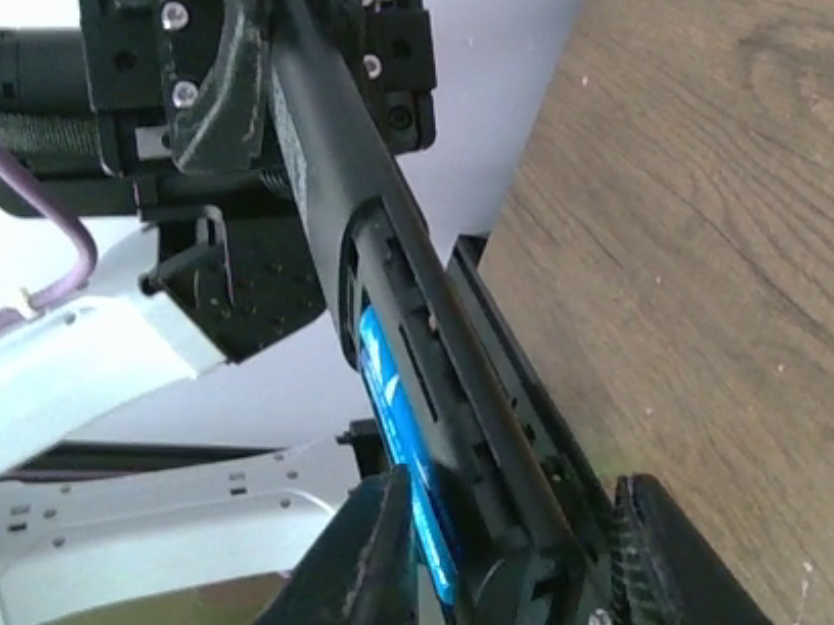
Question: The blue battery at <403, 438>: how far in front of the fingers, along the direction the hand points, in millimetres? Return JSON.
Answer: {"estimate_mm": 11}

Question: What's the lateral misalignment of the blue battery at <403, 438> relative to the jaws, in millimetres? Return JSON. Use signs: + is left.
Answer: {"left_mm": 19}

